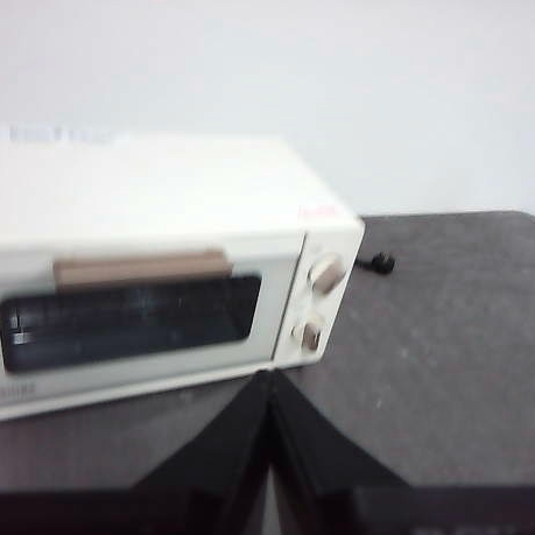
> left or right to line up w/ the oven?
Left.
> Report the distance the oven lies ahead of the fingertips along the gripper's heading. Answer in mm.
272mm.
